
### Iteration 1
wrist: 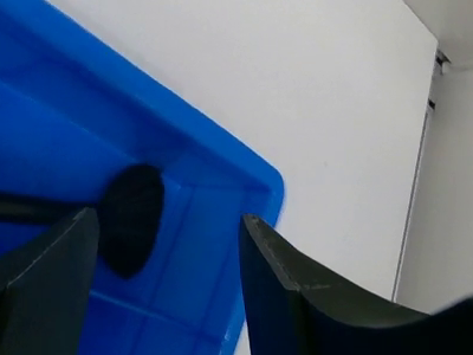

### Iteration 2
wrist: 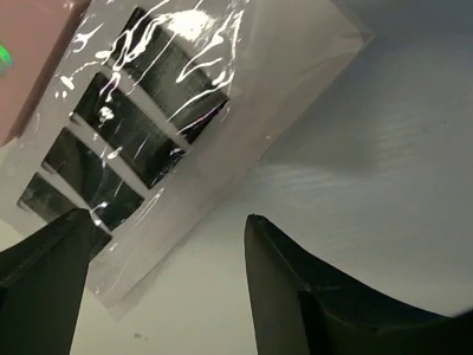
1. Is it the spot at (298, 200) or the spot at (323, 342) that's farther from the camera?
The spot at (298, 200) is further.
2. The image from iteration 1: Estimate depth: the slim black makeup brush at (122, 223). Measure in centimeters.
Around 25.9 cm.
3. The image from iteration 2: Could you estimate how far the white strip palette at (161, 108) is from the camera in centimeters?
16.8 cm or so.
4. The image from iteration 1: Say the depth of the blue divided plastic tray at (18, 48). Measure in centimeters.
Roughly 17.7 cm.
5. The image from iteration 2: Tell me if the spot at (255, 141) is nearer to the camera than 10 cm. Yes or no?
No.
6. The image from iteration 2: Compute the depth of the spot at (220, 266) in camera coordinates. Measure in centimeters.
The camera is 20.0 cm from the spot at (220, 266).
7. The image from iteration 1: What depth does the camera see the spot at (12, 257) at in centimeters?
It's roughly 9.8 cm from the lens.
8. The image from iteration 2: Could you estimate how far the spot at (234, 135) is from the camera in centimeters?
About 16.8 cm.
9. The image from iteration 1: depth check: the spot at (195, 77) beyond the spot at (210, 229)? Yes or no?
Yes.
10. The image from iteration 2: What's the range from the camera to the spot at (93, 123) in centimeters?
About 17.6 cm from the camera.
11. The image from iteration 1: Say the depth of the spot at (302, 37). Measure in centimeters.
That's 39.2 cm.
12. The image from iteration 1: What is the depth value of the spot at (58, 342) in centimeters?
It's about 10.7 cm away.
